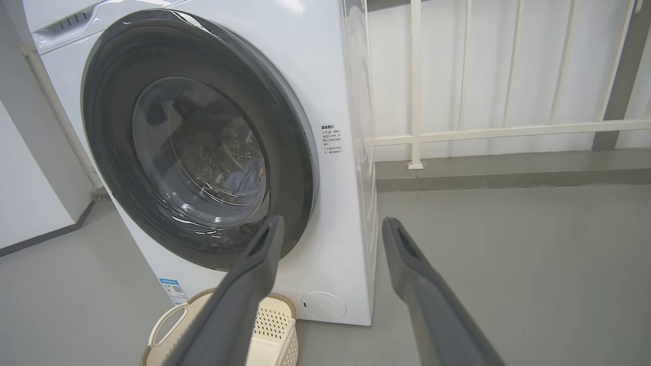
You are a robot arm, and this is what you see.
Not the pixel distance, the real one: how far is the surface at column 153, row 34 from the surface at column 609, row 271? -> 106.4 cm
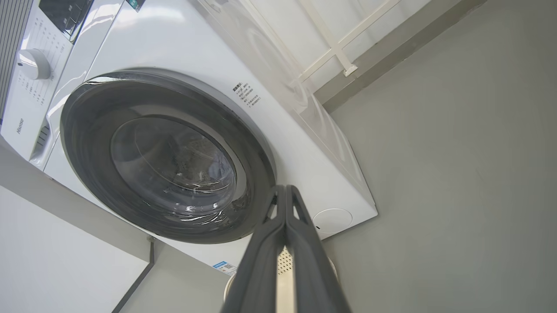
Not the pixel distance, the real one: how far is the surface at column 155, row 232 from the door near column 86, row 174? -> 22.1 cm
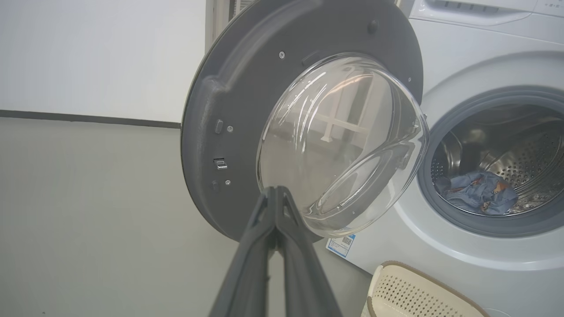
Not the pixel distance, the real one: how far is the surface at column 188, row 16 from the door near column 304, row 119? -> 131.4 cm
